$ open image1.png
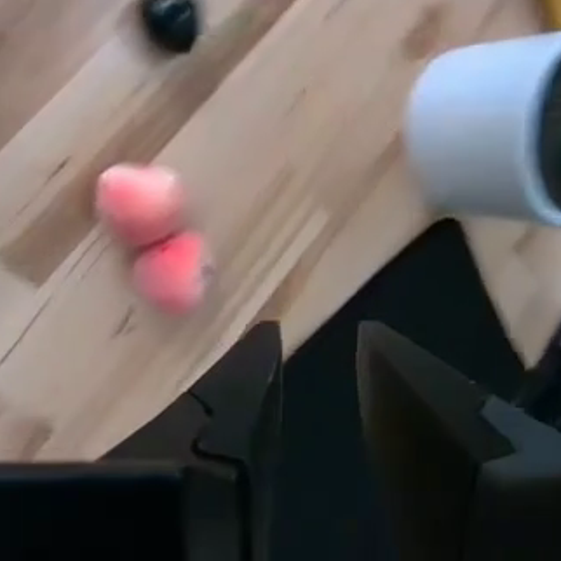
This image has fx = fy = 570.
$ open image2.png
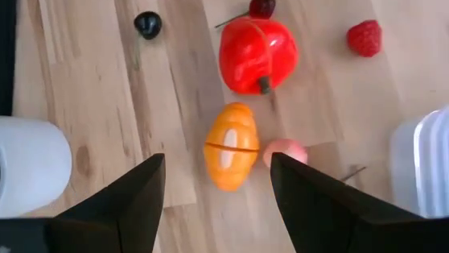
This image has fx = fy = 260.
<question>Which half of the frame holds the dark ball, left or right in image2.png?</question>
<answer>left</answer>
